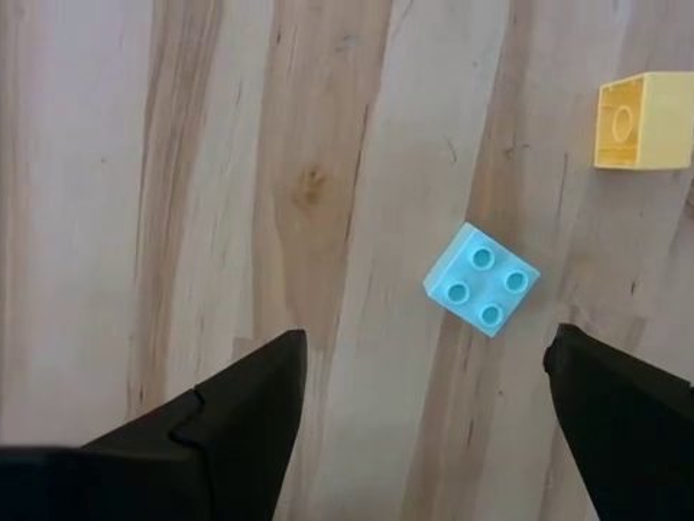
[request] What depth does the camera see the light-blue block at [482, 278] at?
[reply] 17.5 cm
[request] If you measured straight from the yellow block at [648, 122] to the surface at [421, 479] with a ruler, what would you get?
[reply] 18.0 cm
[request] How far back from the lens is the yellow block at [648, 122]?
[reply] 15.0 cm
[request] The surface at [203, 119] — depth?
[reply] 18.7 cm
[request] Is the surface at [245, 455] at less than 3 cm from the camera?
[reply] no
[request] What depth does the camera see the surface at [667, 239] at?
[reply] 18.9 cm
